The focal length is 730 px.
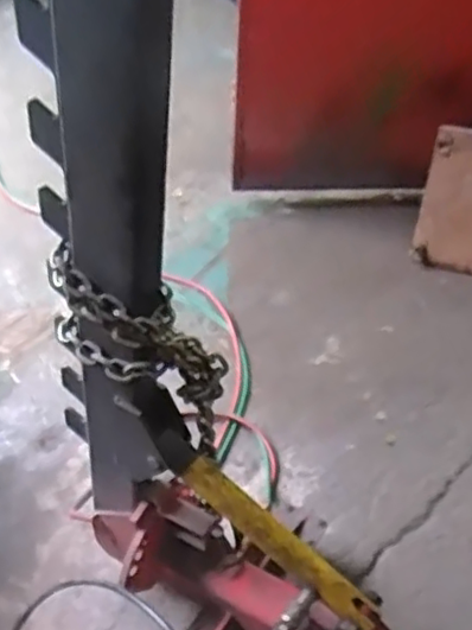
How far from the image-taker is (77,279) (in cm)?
102.6

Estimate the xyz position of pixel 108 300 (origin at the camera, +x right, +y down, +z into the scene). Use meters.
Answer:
(-0.179, -0.014, 1.020)

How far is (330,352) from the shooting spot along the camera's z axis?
84.68 inches

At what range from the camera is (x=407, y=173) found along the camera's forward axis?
2774mm

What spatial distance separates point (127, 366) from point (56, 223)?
0.22 meters

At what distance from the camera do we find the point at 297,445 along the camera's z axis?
184.6cm

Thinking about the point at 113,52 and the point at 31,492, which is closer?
the point at 113,52

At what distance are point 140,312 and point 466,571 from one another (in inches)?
40.88

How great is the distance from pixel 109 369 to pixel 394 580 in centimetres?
90.8

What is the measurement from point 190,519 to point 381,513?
590 millimetres

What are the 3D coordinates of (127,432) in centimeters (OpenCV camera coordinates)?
(-19.1, 20.8, 124.4)

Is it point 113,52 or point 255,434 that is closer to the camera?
point 113,52

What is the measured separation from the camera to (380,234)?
2.59 meters

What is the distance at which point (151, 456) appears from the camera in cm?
120.7

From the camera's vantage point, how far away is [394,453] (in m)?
1.84

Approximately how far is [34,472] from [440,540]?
3.323 ft

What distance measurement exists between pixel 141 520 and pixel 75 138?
71.0 cm

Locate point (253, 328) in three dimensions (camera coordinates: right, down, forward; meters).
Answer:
(0.047, 0.056, 2.323)

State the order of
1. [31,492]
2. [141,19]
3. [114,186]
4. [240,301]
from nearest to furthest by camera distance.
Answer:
[141,19] → [114,186] → [31,492] → [240,301]

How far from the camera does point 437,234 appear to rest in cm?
245.7

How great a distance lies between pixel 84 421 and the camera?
131.6cm

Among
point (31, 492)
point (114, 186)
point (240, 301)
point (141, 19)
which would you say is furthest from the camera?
point (240, 301)

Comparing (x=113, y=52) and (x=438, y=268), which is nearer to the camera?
(x=113, y=52)
